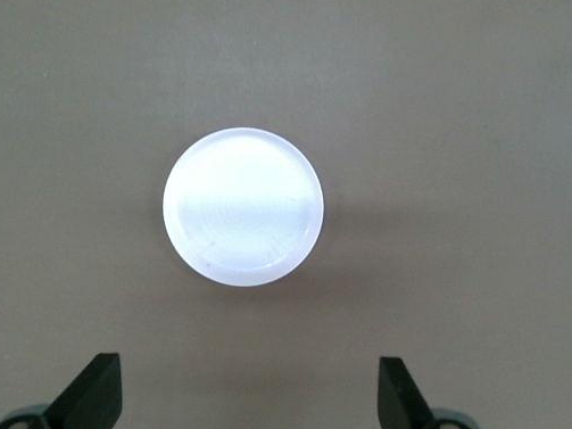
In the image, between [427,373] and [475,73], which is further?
[427,373]

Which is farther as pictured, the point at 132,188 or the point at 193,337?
the point at 193,337

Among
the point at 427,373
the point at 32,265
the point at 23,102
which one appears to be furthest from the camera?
the point at 427,373

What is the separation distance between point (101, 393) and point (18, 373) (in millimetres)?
523

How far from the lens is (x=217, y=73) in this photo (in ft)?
1.627

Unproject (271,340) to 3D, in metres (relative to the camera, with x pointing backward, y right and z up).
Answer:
(-0.556, -0.019, -0.159)

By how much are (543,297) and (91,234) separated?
56.6 cm

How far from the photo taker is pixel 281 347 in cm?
55.8

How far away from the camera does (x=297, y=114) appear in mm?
507

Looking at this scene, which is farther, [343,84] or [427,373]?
[427,373]

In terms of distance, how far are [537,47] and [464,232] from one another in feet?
0.756

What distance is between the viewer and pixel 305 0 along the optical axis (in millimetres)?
485

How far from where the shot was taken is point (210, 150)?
502 millimetres

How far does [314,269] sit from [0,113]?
408mm

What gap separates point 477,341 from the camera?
0.566 metres

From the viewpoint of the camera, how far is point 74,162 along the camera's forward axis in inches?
19.99

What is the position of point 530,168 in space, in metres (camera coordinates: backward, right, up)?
(-0.529, 0.295, 0.055)

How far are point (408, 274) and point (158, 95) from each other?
0.368 metres

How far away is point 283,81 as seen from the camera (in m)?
0.500

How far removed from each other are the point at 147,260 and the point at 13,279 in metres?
0.166

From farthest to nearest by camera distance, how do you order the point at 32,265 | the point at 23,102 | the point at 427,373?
the point at 427,373 > the point at 32,265 > the point at 23,102

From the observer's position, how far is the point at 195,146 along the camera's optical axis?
49.3 centimetres

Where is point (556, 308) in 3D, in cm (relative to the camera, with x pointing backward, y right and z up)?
(-56.3, 34.6, -12.1)
